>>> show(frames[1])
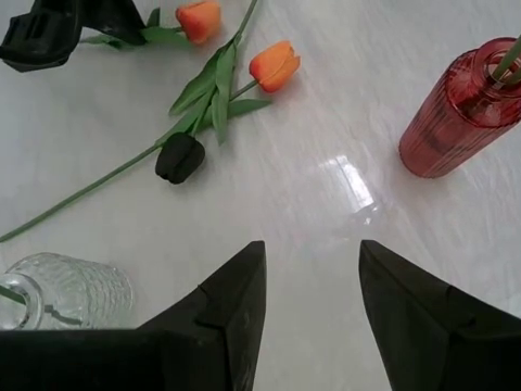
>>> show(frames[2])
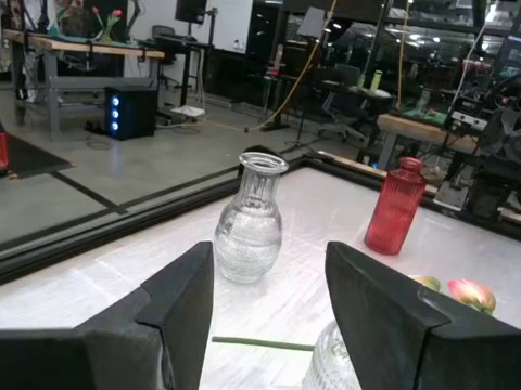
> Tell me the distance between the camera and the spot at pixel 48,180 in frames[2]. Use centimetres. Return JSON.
{"estimate_cm": 227.7}
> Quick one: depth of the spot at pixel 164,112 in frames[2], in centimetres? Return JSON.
{"estimate_cm": 402.7}
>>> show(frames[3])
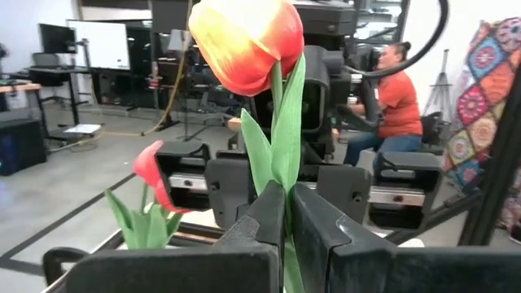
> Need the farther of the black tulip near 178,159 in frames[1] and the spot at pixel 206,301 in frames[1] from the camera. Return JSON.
{"estimate": "black tulip near 178,159 in frames[1]"}
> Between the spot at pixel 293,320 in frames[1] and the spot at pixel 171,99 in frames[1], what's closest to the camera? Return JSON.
{"estimate": "spot at pixel 293,320 in frames[1]"}
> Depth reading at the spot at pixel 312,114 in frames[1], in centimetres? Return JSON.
{"estimate_cm": 32.1}
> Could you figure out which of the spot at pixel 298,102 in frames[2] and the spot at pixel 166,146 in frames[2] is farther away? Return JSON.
{"estimate": "spot at pixel 298,102 in frames[2]"}
